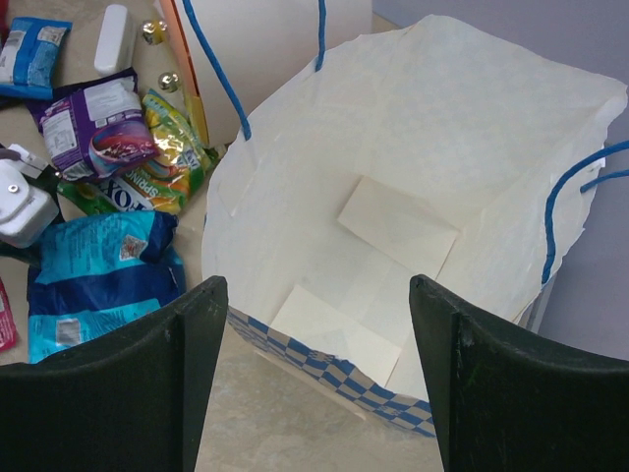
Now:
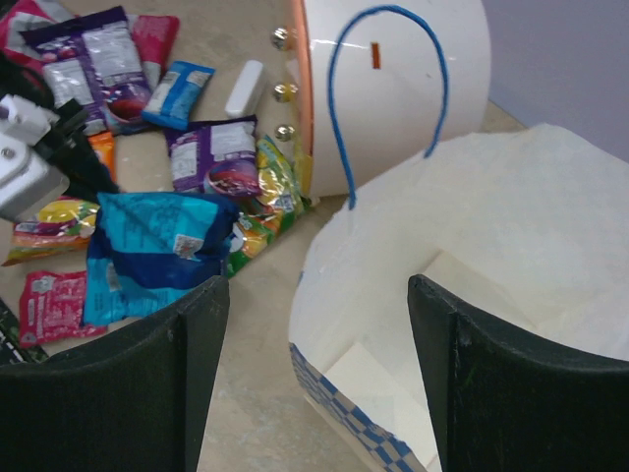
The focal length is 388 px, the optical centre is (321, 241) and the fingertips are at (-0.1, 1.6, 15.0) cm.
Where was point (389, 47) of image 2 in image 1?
out of view
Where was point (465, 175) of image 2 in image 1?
[364, 87]
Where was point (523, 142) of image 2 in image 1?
[413, 39]
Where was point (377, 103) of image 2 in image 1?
[256, 24]
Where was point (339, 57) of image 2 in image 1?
out of view
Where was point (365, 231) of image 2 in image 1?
[273, 165]
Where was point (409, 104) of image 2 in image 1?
[293, 19]
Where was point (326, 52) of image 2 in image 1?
out of view
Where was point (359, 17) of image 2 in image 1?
out of view
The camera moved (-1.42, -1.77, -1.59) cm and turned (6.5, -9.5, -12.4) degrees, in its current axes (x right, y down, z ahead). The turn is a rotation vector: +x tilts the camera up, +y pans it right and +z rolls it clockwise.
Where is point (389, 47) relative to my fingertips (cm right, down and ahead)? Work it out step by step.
Match in image 1: out of view, so can't triangulate
Depth ≈ 32.6 cm
Right of the camera = (x - centre x) * depth / focal length = (389 - 321) * 32.6 / 388 = 5.7 cm
Down from the camera = (y - centre y) * depth / focal length = (47 - 241) * 32.6 / 388 = -16.3 cm
From the fingertips = (right, down, depth) - fingertips = (5.7, -16.3, 32.6) - (-0.1, 1.6, 15.0) = (5.8, -17.9, 17.6) cm
Between the fingers? no
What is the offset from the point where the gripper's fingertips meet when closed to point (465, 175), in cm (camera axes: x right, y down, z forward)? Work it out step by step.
Match in image 1: (364, 87)
Lens distortion: small
Without the rotation = (364, 87) rotated by (-6.5, 9.5, 12.4) degrees = (456, 150)
Disparity in y = 150 - 175 = -25 px
Pixels from centre = 150 - 241 = -91 px
Depth = (focal length * move down - pixels from centre * move ahead) / disparity = (388 * (-1.77) - (-91) * (-1.59)) / (-25) = (-686.76 - 144.69) / (-25) = -831.45 / (-25) = 33.3 cm
Right of the camera = (x - centre x) * depth / focal length = (465 - 321) * 33.3 / 388 = 12.4 cm
Down from the camera = (y - centre y) * depth / focal length = (175 - 241) * 33.3 / 388 = -5.7 cm
From the fingertips = (right, down, depth) - fingertips = (12.4, -5.7, 33.3) - (-0.1, 1.6, 15.0) = (12.5, -7.3, 18.3) cm
Between the fingers? no
